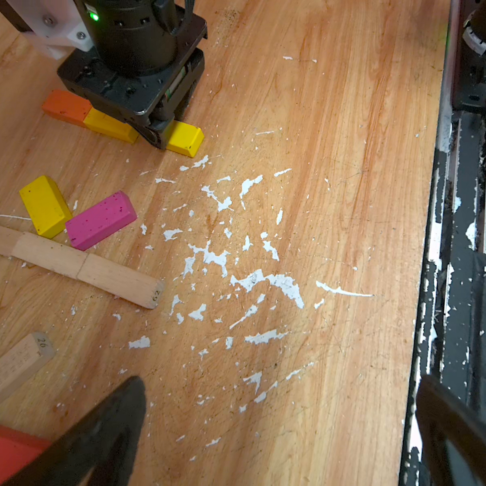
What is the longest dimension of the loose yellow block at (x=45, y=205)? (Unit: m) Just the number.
0.063
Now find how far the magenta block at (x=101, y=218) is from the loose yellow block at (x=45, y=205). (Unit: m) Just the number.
0.066
